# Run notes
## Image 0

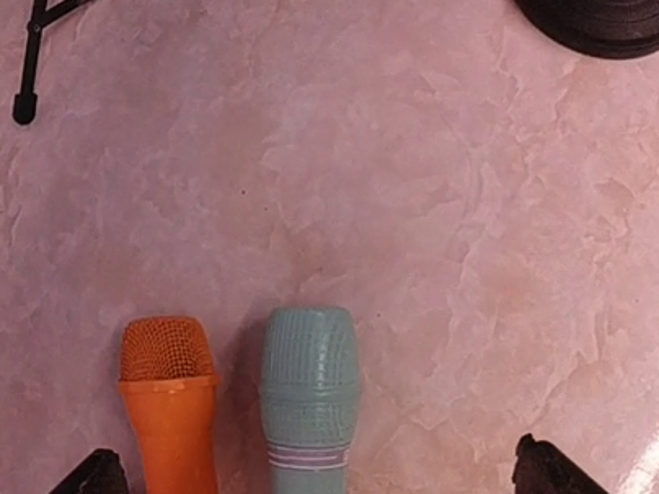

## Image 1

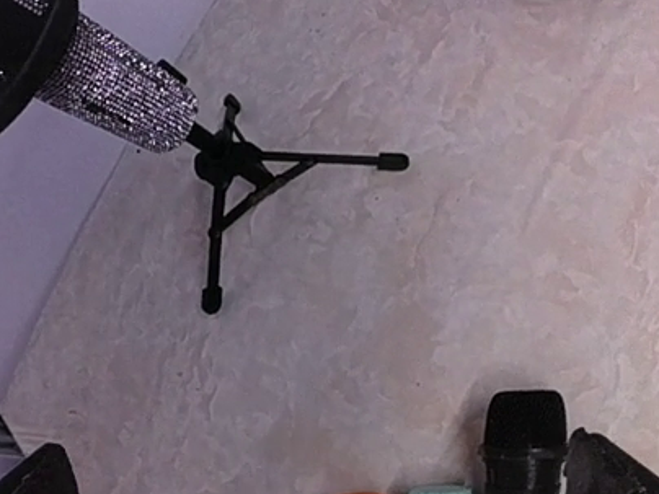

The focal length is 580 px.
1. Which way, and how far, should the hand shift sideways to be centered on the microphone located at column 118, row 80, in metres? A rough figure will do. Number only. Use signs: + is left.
+0.08
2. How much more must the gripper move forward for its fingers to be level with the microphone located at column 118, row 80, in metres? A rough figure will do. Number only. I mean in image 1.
0.16
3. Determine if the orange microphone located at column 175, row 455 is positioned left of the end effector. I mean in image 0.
yes
